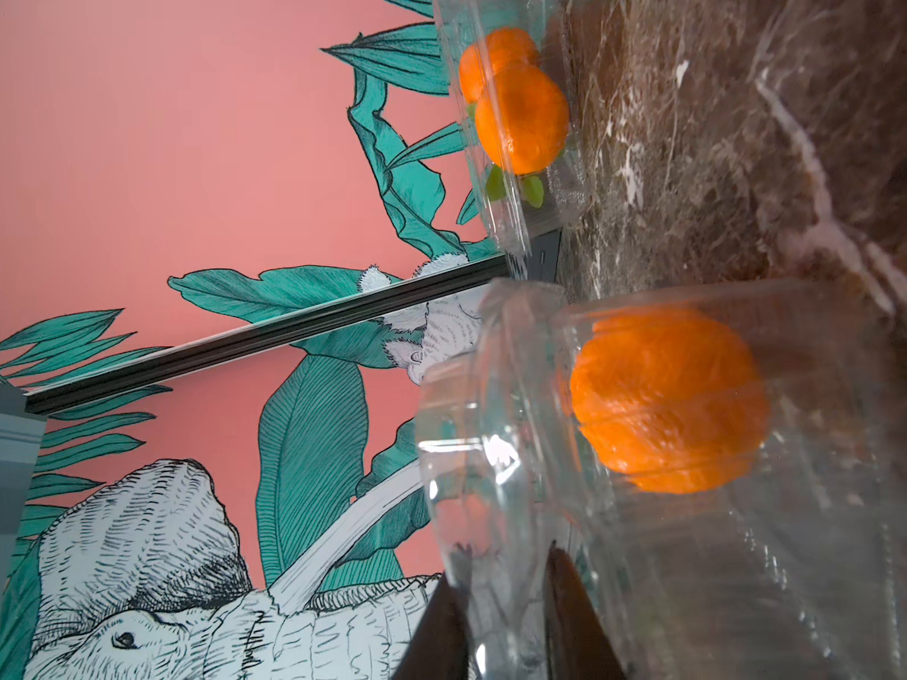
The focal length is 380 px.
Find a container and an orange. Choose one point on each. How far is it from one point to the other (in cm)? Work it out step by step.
Container: pixel (526, 199), depth ≈ 26.4 cm
Orange: pixel (530, 100), depth ≈ 24.6 cm
Offset in the image plane ≈ 5.3 cm
Depth offset = 26.4 - 24.6 = 1.8 cm
Total distance = sqrt(offset in the image plane^2 + depth offset^2) = sqrt(5.3^2 + 1.8^2) = 5.6 cm
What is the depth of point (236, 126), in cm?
40.3
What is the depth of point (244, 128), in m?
0.406
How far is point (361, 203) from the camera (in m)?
0.527
